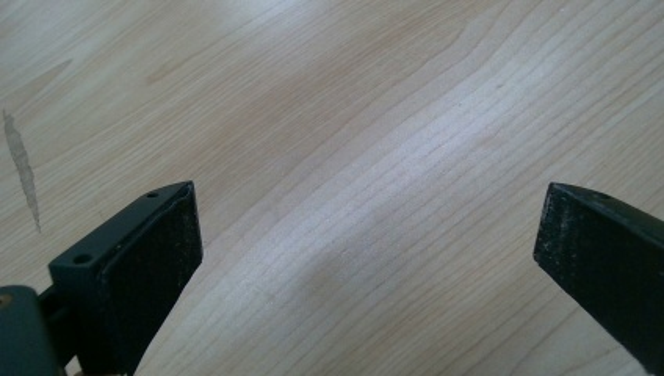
Which of these is closer to the viewer: the spot at pixel (135,245) or the spot at pixel (227,224)?
=> The spot at pixel (135,245).
I'm checking: the spot at pixel (74,312) further than 10 cm from the camera?
=> No.
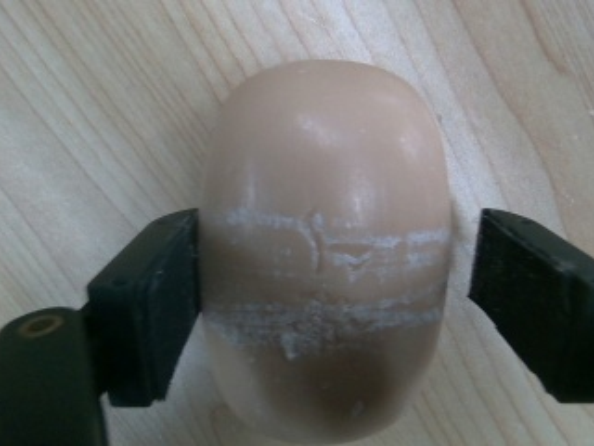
Which of these is closer to the viewer: the spot at pixel (498,64) or the spot at pixel (342,101)?
=> The spot at pixel (342,101).
I'm checking: the spot at pixel (197,355) further than 5 cm from the camera?
=> Yes.
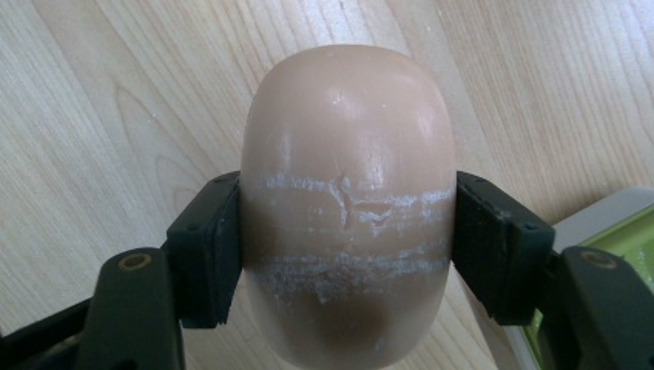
Which of these is closer to the viewer: the spot at pixel (313,264) or the spot at pixel (20,168)?
=> The spot at pixel (313,264).
I'm checking: the spot at pixel (36,185) further than 22 cm from the camera?
=> No.
